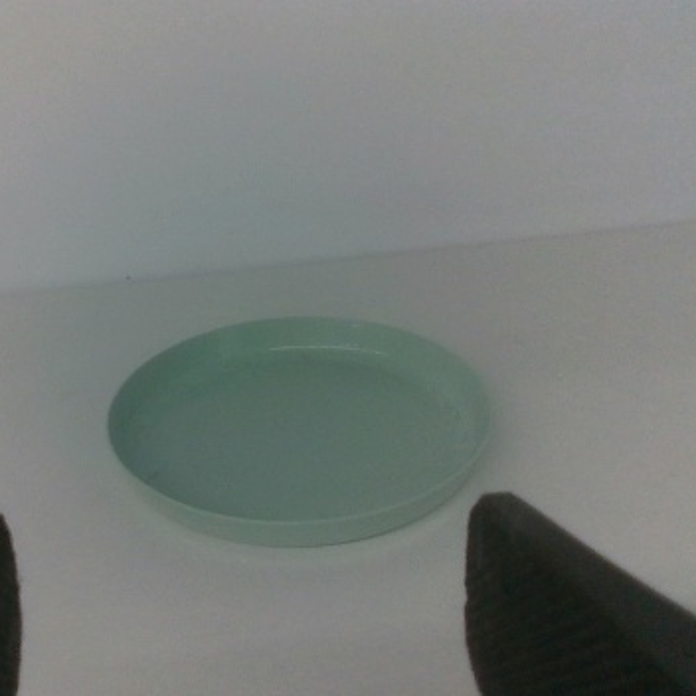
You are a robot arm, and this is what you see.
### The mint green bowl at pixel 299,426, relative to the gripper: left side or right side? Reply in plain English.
To reach the mint green bowl at pixel 299,426, the hand has to go right.

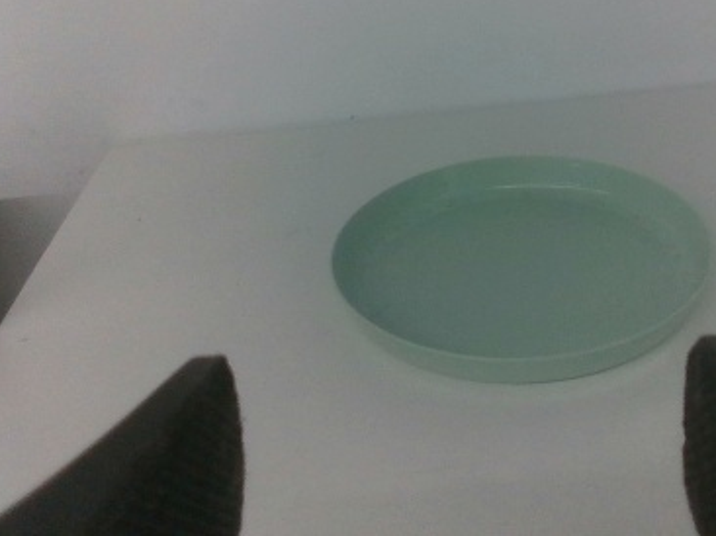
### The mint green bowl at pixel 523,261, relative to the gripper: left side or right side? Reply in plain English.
To reach the mint green bowl at pixel 523,261, the hand has to go right.

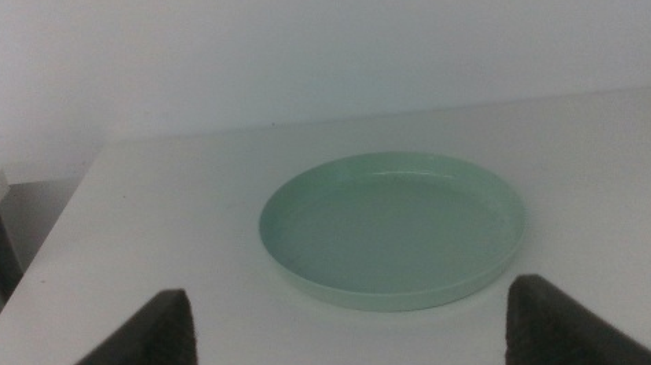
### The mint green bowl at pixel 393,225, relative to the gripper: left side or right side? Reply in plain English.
To reach the mint green bowl at pixel 393,225, the hand has to go right.

